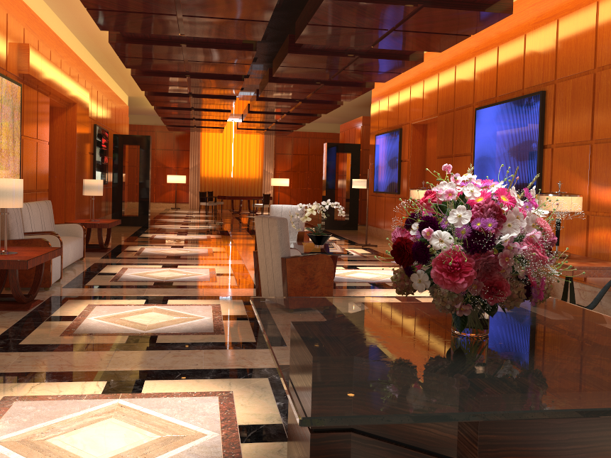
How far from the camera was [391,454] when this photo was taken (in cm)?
204

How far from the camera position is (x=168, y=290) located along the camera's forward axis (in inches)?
294

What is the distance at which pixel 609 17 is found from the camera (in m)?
6.75

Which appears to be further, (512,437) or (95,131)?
(95,131)

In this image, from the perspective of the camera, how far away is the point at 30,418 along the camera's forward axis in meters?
3.42

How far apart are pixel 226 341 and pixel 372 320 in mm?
2739

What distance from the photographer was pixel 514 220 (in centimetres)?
221

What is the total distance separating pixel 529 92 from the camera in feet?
27.6

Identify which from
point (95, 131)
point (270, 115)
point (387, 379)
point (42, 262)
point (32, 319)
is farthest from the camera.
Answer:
point (270, 115)

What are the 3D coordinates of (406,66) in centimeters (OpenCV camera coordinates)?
(166, -267, 1026)

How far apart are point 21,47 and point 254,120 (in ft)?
37.9

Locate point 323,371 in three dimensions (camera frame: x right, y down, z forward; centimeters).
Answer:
(5, 43, 190)

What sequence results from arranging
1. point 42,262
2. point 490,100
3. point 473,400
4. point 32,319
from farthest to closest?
point 490,100 > point 42,262 > point 32,319 > point 473,400

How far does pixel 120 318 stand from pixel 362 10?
422cm

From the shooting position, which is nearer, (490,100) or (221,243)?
(490,100)

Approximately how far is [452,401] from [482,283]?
0.65 m

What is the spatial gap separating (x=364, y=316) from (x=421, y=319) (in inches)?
9.5

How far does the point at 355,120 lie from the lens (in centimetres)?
2083

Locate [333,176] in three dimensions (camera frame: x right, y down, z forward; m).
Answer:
(0.81, -1.51, 18.00)

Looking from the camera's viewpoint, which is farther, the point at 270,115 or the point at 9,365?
the point at 270,115

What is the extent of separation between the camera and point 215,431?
3.32m

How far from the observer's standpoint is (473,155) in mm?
9988

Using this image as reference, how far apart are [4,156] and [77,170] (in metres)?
4.34
